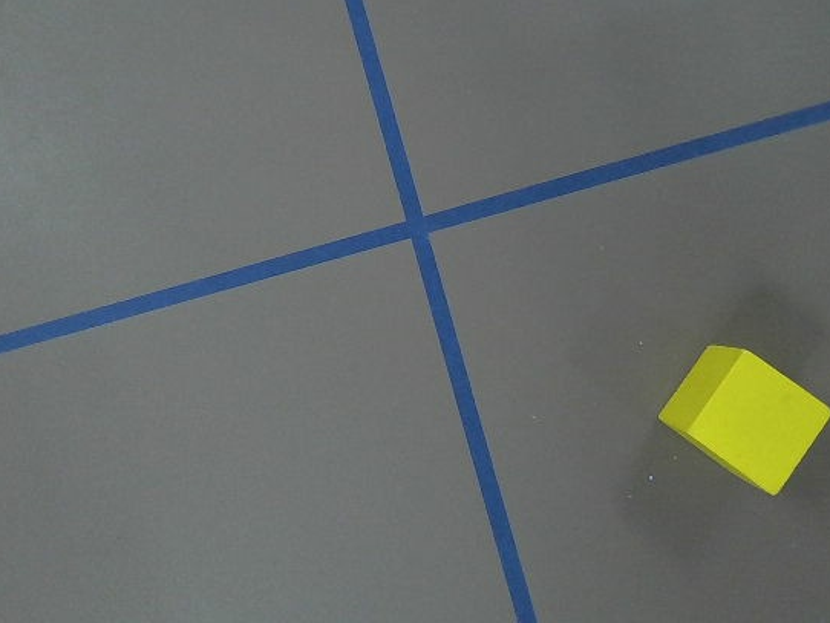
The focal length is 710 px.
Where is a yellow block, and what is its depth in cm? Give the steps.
Location: (735, 407)
Endpoints: (715, 458), (776, 370)
Span in pixels = sqrt((776 - 715)^2 + (458 - 370)^2) = 107 px
Real span ≈ 5.0 cm
Depth = focal length * real span / span in pixels = 710 * 5.0 / 107 = 33.2 cm
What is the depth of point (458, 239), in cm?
39.5
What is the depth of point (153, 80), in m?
0.411
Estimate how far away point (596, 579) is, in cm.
37.7
